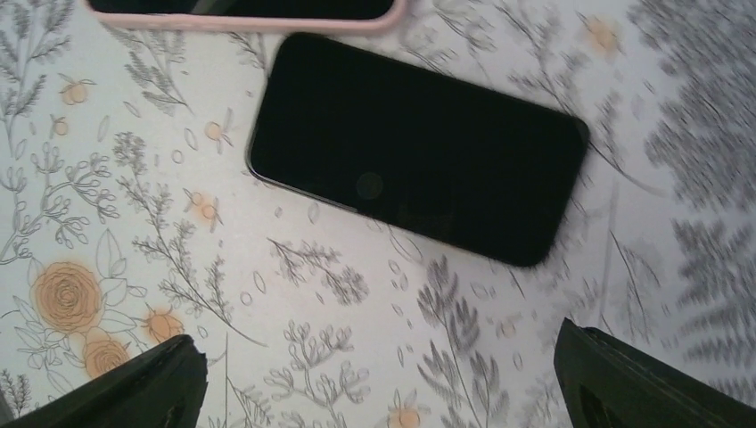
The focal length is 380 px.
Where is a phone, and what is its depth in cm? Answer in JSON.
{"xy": [400, 143], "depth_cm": 17.4}
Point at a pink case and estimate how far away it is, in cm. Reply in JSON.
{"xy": [193, 22], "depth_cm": 18.1}
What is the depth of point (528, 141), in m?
0.169
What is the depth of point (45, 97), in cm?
19.3
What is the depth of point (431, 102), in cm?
17.2
